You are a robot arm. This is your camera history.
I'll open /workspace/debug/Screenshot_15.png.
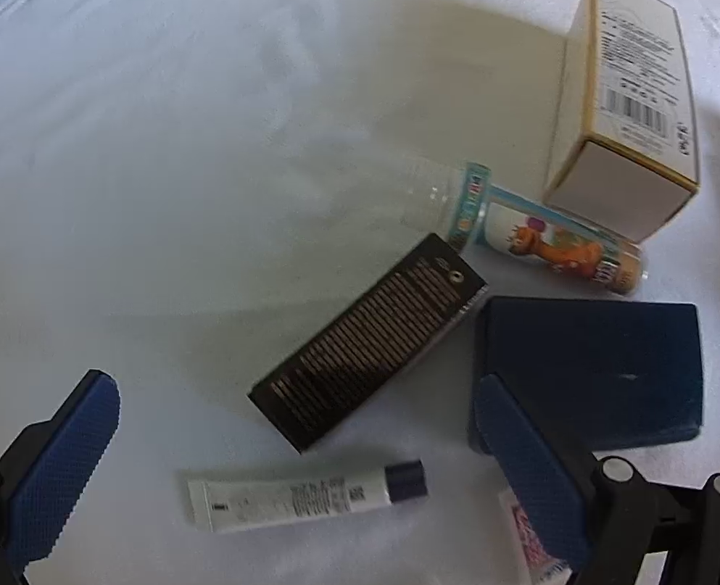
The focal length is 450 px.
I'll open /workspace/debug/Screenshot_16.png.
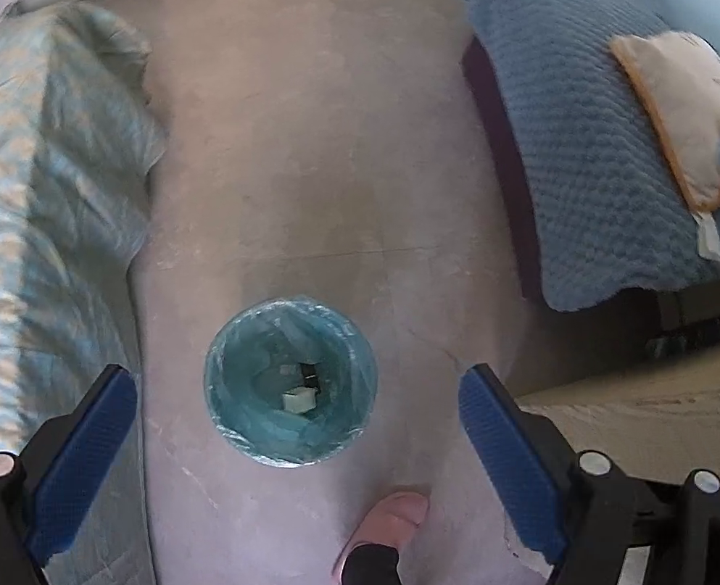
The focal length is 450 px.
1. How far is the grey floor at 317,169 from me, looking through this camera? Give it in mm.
915 millimetres
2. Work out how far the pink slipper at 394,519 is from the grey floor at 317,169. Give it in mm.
721 millimetres
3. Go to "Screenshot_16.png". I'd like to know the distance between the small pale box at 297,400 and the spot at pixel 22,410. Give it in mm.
434 millimetres
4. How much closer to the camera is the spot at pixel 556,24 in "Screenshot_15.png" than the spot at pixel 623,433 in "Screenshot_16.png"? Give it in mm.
271 millimetres
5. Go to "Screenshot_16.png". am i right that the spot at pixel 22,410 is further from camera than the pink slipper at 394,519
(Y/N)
N
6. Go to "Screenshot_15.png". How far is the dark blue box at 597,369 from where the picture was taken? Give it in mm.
128 millimetres
